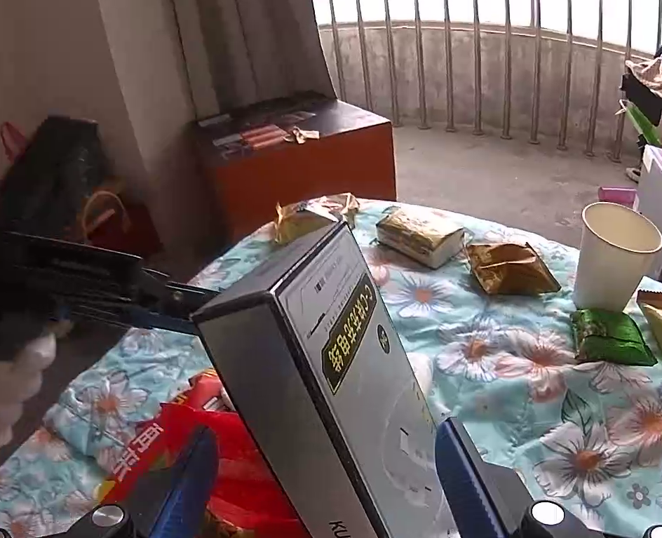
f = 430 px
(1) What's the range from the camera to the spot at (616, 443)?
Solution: 0.229 meters from the camera.
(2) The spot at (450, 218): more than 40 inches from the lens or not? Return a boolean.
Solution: false
